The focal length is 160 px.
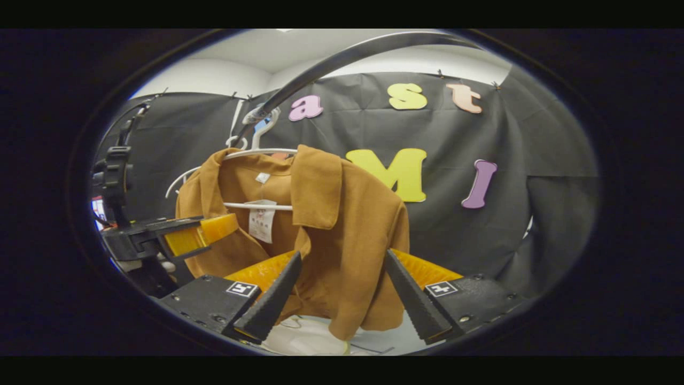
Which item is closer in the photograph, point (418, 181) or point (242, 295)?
point (242, 295)

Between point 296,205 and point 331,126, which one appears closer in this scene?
point 296,205

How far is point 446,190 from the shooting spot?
55.3 cm

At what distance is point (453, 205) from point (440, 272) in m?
0.62

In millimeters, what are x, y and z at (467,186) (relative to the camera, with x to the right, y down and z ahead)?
(524, -87, 509)

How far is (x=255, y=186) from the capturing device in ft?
0.67

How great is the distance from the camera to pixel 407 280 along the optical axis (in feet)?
0.29

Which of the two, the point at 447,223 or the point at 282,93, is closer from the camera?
the point at 282,93

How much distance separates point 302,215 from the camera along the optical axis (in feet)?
0.57

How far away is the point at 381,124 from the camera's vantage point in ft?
1.89

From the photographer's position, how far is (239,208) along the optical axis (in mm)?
203

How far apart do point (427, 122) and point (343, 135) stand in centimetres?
37.7

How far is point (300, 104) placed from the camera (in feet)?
2.21

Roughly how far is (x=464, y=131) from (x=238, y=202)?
0.79 m

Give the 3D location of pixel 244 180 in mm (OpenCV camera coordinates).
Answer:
(-141, -41, 199)

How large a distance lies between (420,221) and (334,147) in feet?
1.72

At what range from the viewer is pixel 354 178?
0.20 m

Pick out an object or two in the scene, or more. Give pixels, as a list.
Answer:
- rail (331, 60)
- jacket (352, 224)
- white laundry hamper (307, 338)
